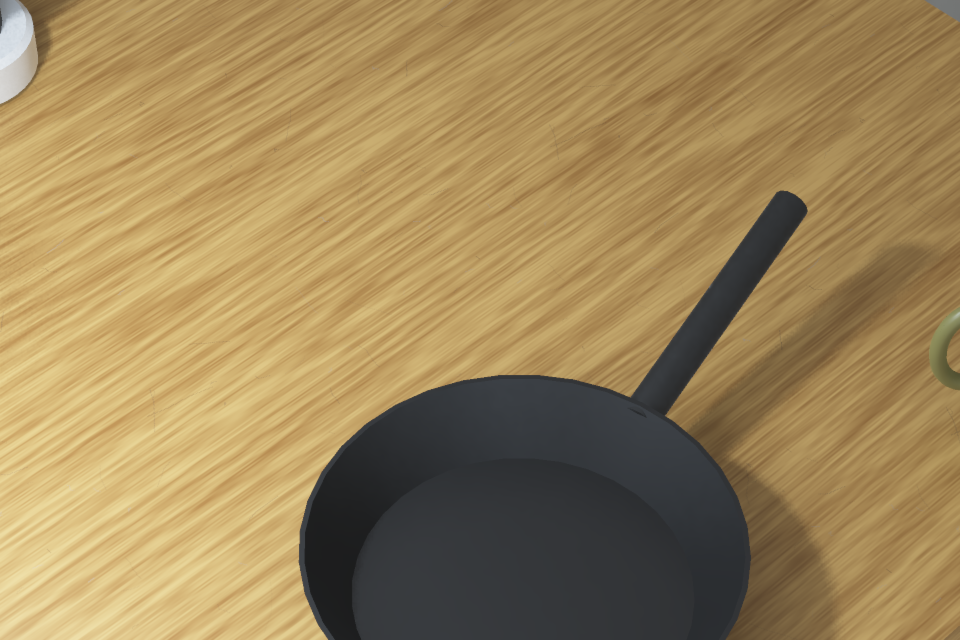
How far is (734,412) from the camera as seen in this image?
5.029 feet

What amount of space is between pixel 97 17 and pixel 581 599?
1.863ft

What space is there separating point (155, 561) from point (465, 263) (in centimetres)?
28.3

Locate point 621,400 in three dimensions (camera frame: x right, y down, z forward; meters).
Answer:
(0.079, 0.045, 1.480)

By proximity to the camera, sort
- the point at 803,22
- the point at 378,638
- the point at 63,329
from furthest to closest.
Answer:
the point at 803,22
the point at 63,329
the point at 378,638

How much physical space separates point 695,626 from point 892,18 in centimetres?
52.8

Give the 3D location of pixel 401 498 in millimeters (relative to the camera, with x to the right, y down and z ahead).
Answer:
(-44, 100, 1482)

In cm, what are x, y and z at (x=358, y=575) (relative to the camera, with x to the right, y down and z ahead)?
(-6.6, 13.9, 144.6)

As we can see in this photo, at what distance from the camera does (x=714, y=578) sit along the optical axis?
4.679 ft

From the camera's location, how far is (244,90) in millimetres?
1712

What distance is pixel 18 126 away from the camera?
5.537ft

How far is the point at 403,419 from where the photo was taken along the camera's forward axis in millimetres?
1476

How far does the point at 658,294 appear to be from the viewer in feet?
5.233

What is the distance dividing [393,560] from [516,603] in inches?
2.87

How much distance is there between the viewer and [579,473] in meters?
1.496

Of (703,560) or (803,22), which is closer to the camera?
(703,560)

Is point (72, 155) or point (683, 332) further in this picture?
point (72, 155)

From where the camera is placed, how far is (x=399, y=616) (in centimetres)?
142.8

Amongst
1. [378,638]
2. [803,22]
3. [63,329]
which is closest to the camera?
[378,638]

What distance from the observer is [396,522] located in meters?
1.471

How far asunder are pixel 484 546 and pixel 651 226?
27.2cm

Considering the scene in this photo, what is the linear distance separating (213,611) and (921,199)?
526 mm

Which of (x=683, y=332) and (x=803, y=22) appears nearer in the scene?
(x=683, y=332)
